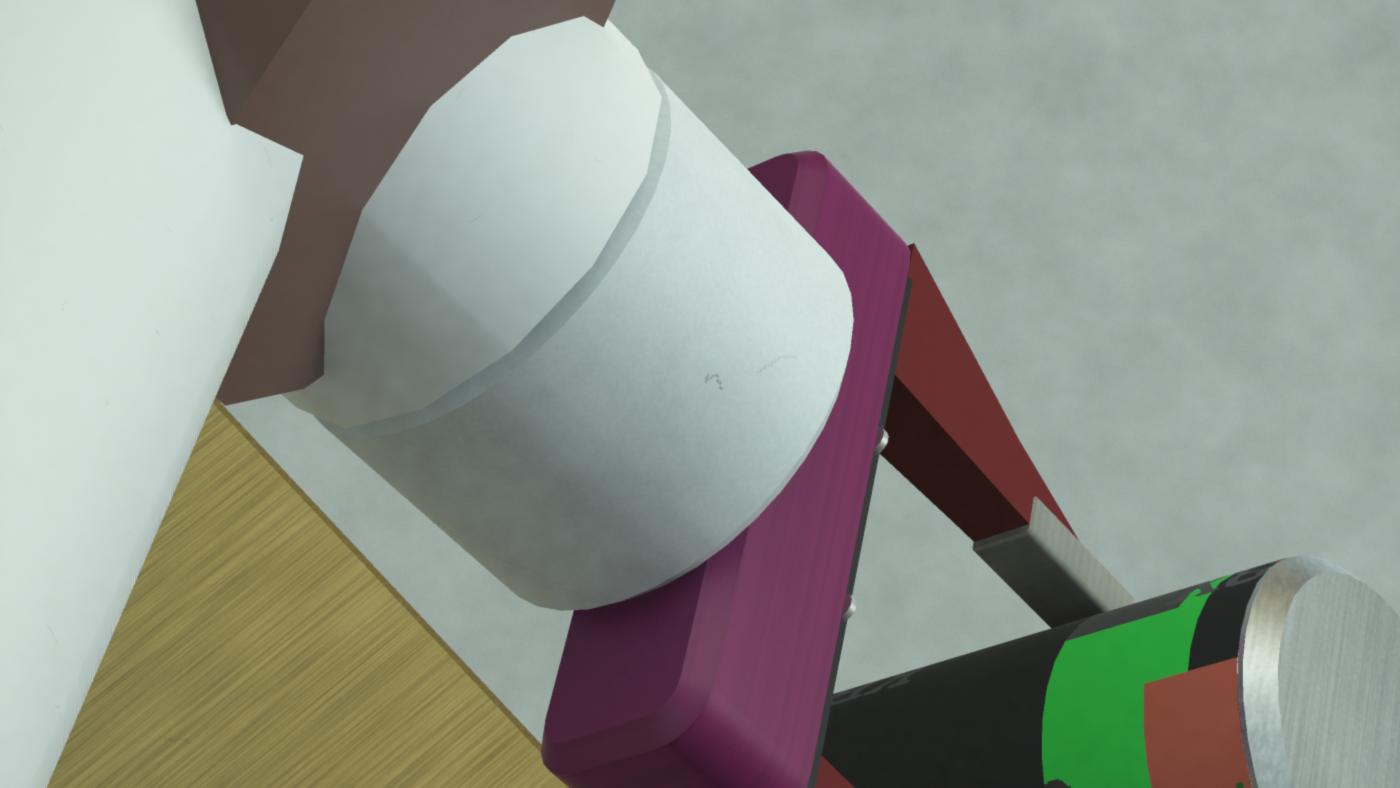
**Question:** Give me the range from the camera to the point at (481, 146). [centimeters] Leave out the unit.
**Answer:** 43.5

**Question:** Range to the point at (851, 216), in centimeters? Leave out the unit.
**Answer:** 53.2

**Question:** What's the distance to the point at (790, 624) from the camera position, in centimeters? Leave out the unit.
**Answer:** 48.4

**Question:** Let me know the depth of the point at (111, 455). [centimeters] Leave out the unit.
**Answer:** 35.3

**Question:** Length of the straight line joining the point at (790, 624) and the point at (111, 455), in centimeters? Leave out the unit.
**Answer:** 15.5

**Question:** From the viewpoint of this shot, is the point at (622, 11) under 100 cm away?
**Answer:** No.

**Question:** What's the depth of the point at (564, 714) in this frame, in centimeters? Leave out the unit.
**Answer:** 47.7

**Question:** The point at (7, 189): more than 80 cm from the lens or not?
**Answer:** No.

